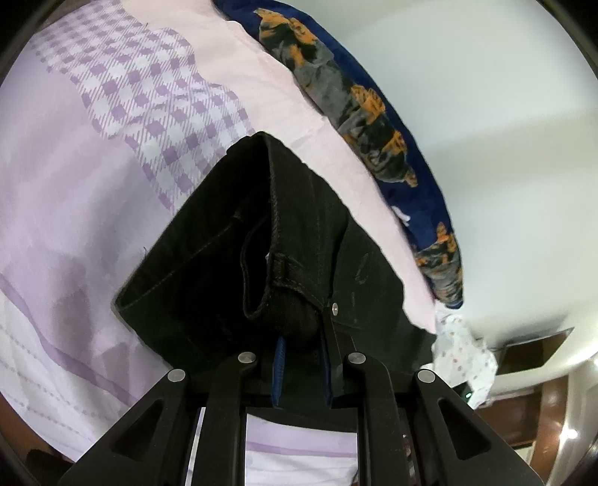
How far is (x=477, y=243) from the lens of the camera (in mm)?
621

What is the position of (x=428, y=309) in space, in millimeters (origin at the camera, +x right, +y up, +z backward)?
(429, -190, -667)

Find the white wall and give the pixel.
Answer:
(505, 150)

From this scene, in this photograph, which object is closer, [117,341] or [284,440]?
[117,341]

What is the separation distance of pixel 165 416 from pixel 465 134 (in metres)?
0.662

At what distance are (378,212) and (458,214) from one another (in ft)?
1.175

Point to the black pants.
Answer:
[262, 239]

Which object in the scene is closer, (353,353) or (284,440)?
(353,353)

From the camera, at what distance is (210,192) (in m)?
0.153

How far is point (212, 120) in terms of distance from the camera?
18.0 cm

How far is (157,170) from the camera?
0.438ft

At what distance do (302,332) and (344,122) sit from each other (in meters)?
0.383

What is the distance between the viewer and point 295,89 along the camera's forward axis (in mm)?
305

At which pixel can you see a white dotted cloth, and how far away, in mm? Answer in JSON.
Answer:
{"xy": [464, 359], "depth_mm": 915}

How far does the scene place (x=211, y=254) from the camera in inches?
5.67

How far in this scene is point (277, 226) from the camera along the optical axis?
0.339ft

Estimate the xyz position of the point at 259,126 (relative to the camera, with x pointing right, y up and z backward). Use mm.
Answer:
(-46, 144, -231)

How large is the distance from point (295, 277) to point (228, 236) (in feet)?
0.229

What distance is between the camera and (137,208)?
4.78 inches

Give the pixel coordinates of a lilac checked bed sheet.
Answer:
(112, 112)

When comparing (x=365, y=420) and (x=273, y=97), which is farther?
(x=273, y=97)
